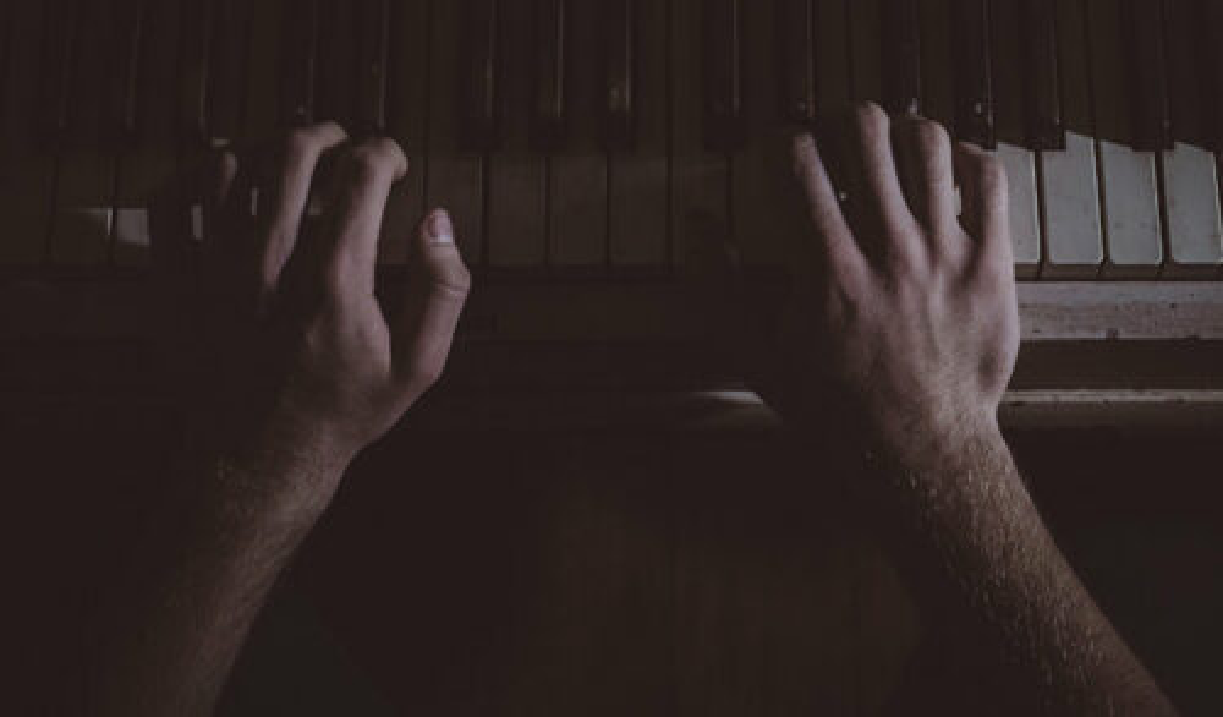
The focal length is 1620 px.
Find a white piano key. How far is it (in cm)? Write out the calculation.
Position in the image: (1070, 211)
Endpoints: (1070, 133), (1072, 277)
Size in the image = sqrt((1072 - 1070)^2 + (277 - 133)^2) = 144 px
Actual size ≈ 5.3 cm
Depth = focal length * actual size / size in the image = 1620 * 5.3 / 144 = 59.6 cm
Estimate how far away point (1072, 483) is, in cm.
71.4
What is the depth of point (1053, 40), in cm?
60.0
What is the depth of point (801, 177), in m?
0.536
